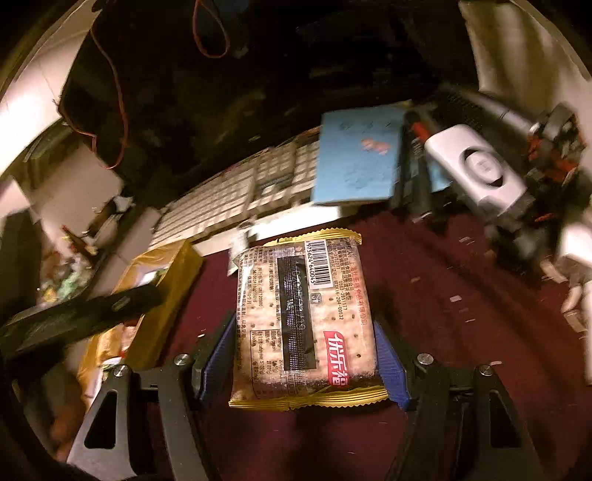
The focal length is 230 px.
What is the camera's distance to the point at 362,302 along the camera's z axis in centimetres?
10.5

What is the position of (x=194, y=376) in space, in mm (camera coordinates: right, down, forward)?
(-37, 43, 65)

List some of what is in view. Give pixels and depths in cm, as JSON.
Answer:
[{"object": "maroon mat", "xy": [444, 315], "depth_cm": 11.0}, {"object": "cracker packet", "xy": [302, 315], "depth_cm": 10.4}]

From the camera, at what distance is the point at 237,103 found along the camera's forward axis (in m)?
0.27

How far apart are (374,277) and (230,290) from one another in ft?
0.47

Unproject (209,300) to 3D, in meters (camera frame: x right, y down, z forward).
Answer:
(-0.100, 0.050, 0.230)

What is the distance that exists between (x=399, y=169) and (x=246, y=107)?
0.779 feet

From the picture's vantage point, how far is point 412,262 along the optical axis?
14.3 cm

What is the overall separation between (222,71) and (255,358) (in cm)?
33.1

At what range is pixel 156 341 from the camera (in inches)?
7.84

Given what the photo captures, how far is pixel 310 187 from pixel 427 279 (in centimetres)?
15.3

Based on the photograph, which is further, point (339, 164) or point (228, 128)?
point (228, 128)

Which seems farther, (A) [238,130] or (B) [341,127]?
(A) [238,130]

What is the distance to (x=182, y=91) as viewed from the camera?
24.1 centimetres

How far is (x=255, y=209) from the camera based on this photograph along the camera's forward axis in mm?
269

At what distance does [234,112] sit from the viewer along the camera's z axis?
284 mm

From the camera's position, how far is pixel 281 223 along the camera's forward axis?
0.25 meters

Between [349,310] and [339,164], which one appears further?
[339,164]
